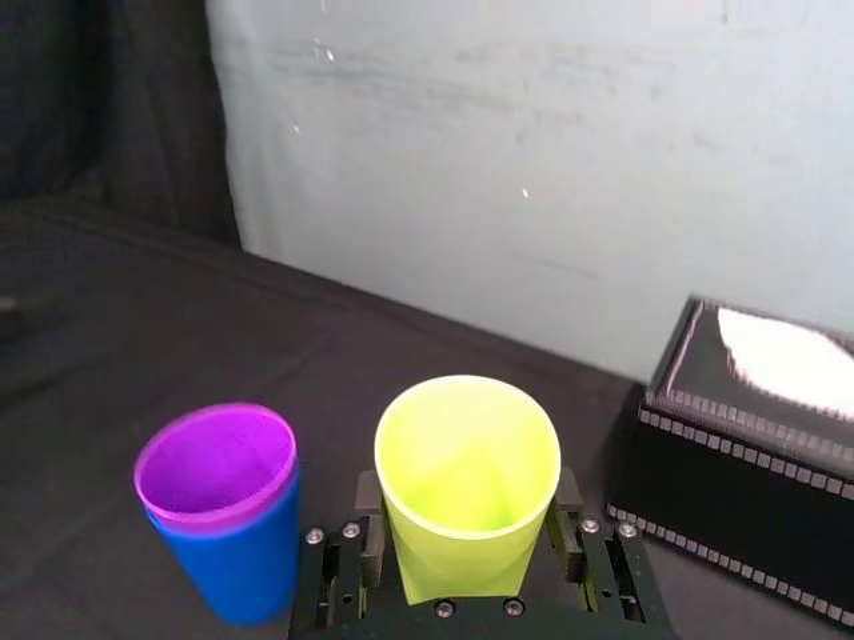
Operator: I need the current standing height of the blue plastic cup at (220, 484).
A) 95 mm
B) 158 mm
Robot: A
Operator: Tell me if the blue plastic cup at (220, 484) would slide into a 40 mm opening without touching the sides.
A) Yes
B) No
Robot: B
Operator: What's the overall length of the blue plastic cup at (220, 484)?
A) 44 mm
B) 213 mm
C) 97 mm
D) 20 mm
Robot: C
